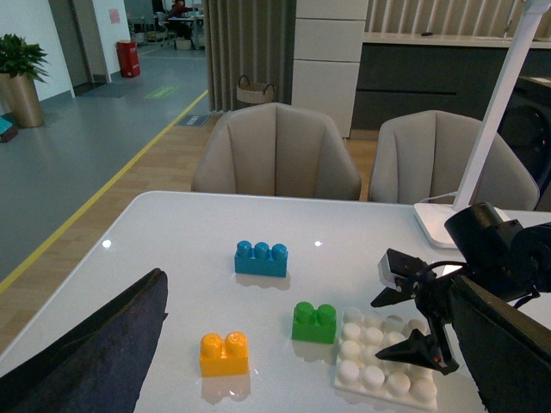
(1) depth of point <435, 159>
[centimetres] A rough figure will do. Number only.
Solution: 99
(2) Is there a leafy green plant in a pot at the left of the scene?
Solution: Yes, there is.
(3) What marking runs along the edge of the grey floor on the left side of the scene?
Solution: A yellow line
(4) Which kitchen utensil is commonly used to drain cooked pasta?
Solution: A colander
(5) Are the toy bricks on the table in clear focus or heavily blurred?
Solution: In clear focus
